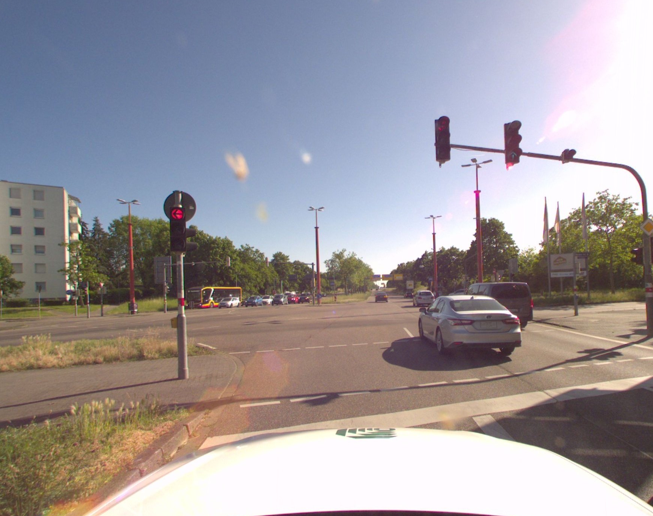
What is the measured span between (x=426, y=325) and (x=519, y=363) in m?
3.53

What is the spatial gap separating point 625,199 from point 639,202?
3.86 ft

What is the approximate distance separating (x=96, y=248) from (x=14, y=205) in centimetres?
2569

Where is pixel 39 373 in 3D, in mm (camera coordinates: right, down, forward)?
(-6113, 2496, 8316)

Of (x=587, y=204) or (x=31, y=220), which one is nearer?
(x=587, y=204)

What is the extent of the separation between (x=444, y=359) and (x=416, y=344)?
2.49m

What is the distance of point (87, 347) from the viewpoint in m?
10.4

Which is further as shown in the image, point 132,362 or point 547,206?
point 547,206

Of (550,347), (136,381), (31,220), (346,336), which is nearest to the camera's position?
(136,381)

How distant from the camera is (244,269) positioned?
79.3 meters

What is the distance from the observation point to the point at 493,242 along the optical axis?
6824cm

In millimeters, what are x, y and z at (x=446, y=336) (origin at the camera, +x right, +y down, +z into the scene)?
(2789, 1794, 8001)

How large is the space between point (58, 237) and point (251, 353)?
214 feet

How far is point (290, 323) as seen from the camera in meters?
18.8

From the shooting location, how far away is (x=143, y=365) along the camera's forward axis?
340 inches

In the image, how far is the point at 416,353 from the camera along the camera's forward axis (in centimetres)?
873

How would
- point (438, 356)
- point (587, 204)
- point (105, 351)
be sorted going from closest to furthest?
1. point (438, 356)
2. point (105, 351)
3. point (587, 204)

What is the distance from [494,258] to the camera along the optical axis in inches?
2480

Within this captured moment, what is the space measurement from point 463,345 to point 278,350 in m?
4.98

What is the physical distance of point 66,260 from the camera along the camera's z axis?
63611 mm

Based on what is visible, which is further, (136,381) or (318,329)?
(318,329)

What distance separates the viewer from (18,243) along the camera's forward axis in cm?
5950

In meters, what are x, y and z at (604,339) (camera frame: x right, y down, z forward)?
(8.49, 2.43, 10.11)
